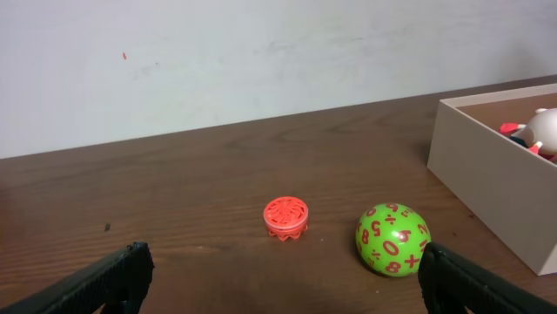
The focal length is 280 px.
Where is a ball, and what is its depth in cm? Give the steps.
Pixel: (392, 239)
Edge pixels: (376, 271), (406, 205)
Size in the image = sqrt((406 - 376)**2 + (271 - 205)**2) = 72 px
True size ~ 6.4 cm
Depth = focal length * true size / size in the image = 280 * 6.4 / 72 = 24.9 cm
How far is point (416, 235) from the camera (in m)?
0.234
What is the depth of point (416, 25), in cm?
55.0
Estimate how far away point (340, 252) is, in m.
0.296
